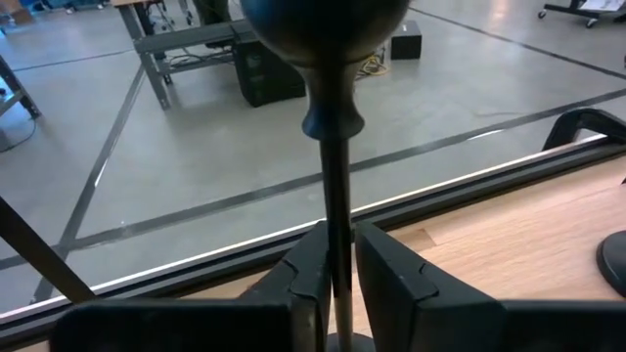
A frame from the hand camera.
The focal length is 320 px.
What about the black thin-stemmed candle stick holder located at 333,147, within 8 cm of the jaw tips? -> yep
